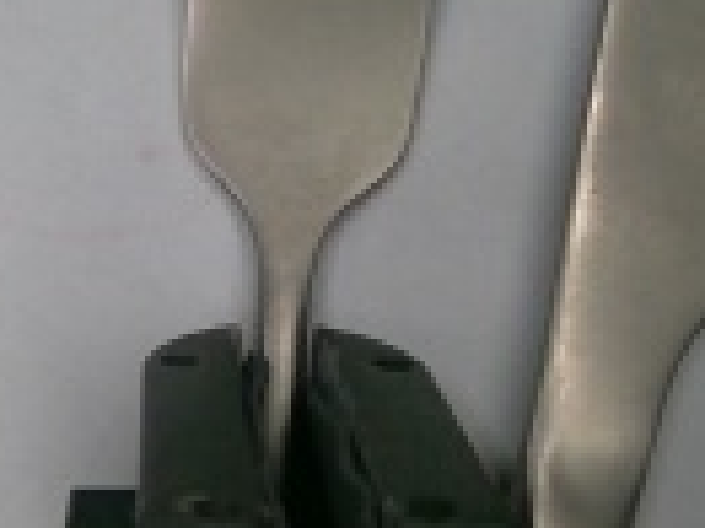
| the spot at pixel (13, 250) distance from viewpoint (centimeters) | 10.7 |
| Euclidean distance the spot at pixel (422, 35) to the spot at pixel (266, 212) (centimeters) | 2.4 |
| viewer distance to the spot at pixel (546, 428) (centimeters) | 11.1 |
